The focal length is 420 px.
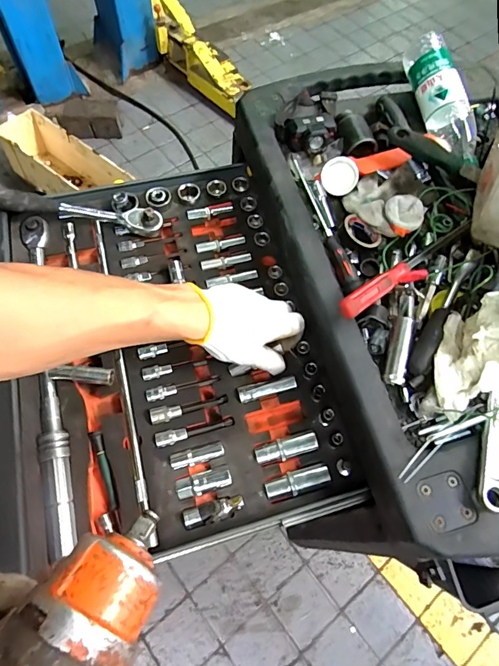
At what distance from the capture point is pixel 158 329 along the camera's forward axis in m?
0.39

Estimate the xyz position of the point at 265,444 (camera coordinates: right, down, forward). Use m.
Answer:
(0.020, 0.139, 0.522)

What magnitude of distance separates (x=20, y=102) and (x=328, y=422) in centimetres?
228.5

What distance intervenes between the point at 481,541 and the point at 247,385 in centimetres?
29.8

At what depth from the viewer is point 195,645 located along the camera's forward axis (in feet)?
3.69

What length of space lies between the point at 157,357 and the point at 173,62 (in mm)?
2032

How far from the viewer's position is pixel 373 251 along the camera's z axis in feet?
1.79

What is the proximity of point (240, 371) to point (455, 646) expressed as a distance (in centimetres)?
115.5

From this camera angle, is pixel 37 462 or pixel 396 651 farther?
pixel 396 651

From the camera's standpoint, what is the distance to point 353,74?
0.70 m

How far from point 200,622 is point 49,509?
2.959ft

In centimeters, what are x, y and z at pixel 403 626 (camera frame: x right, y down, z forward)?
(43.0, 81.9, 116.8)

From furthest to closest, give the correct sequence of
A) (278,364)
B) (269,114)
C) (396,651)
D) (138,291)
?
(396,651), (269,114), (278,364), (138,291)

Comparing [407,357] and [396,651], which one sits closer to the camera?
[407,357]

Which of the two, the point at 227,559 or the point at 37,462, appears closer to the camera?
the point at 37,462

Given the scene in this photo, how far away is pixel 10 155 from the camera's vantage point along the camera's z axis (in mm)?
1663

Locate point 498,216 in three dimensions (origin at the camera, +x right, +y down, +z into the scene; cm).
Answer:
(26.8, -12.6, 45.1)

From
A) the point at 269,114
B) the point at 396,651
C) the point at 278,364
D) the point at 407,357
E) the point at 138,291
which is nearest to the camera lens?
the point at 138,291

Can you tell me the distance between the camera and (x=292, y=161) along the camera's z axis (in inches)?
24.12

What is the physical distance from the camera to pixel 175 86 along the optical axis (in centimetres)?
207.2

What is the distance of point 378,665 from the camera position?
113.0 cm

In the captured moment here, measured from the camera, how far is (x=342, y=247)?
53.3 cm

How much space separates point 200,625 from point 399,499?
101.6cm
